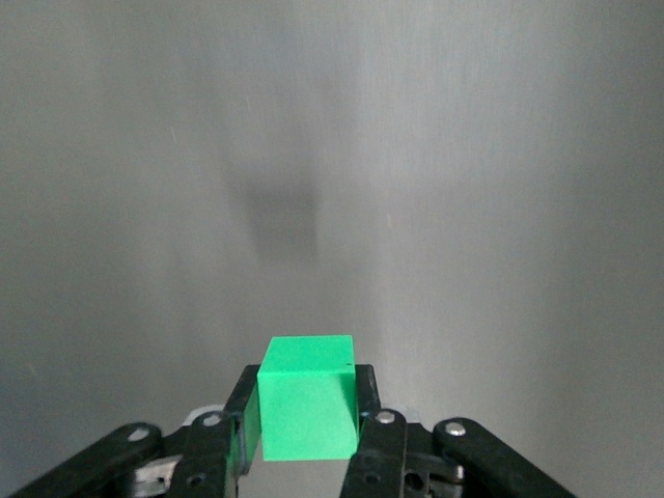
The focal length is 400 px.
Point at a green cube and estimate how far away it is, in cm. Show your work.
Position in the image: (307, 402)
Endpoints: (304, 336), (310, 458)
Apparent size = √((310 − 304)² + (458 − 336)²) = 122 px
Real size ≈ 4.5 cm
Depth = focal length × real size ÷ apparent size = 400 × 4.5 ÷ 122 = 14.8 cm
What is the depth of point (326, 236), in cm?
24.5
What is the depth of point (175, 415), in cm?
27.4
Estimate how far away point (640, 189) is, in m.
0.237
